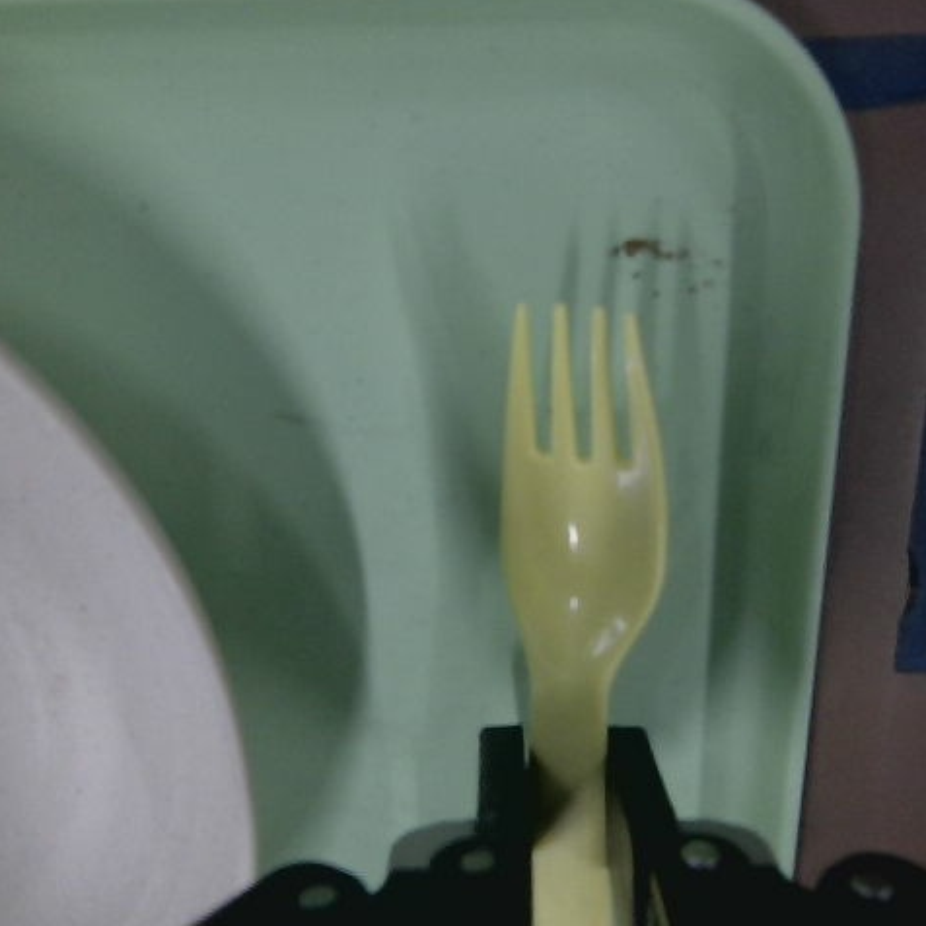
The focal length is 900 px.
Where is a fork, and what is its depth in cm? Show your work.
Location: (584, 526)
Endpoints: (516, 615), (648, 615)
Size in the image = 648 - 516 = 132 px
True size ≈ 2.2 cm
Depth = focal length · true size / size in the image = 900 · 2.2 / 132 = 15.0 cm
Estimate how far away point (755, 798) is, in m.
0.168
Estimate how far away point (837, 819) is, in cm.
17.4
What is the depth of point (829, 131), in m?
0.125
